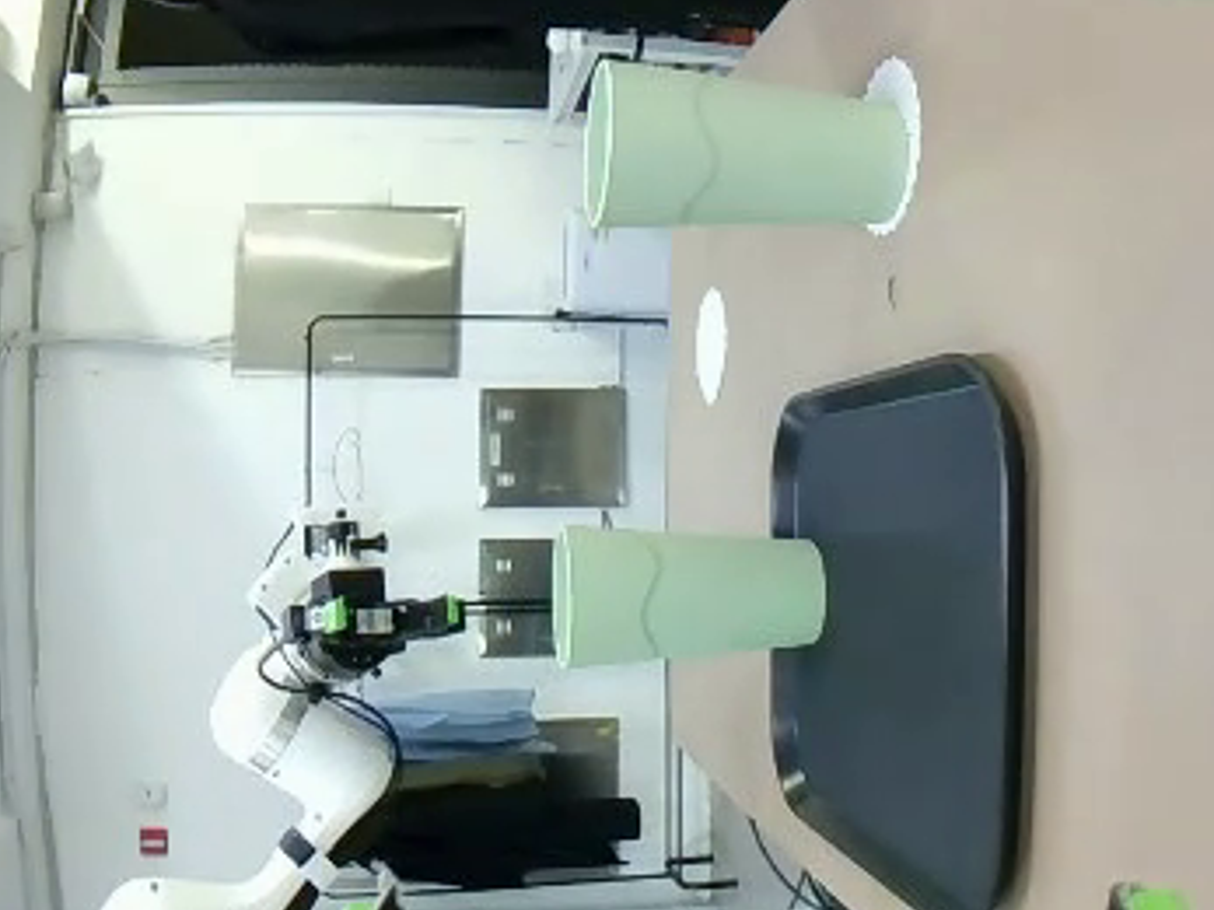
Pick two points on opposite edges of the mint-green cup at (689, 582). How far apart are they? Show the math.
Actual span ~ 7.0 cm
Opposite edges: (689, 537), (689, 656)
Span in pixels = 656 - 537 = 119 px
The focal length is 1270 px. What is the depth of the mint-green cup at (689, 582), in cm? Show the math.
Distance from the camera = focal length * actual span / span in pixels = 1270 * 7.0 / 119 = 74.7 cm
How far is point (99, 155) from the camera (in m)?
4.020
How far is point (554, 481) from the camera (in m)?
4.418
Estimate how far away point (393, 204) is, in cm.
427.8
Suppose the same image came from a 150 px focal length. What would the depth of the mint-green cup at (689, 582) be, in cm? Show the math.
Distance from the camera = focal length * actual span / span in pixels = 150 * 7.0 / 119 = 8.8 cm
